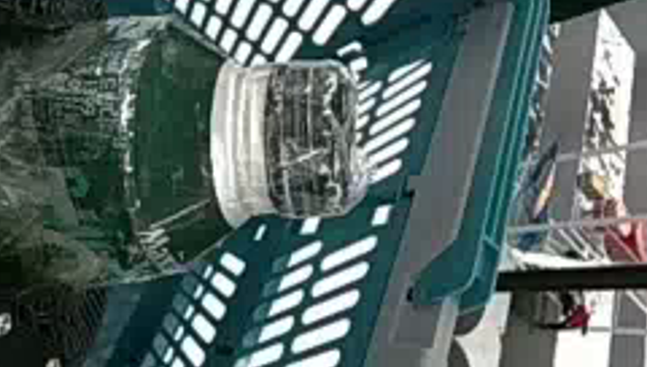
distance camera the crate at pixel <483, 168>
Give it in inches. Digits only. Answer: 9.6
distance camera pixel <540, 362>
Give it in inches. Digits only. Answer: 85.6
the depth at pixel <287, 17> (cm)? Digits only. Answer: 36.8
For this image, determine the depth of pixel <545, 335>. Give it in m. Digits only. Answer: 2.231
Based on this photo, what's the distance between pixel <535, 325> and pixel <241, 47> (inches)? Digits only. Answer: 81.8
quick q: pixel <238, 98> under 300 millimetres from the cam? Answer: yep
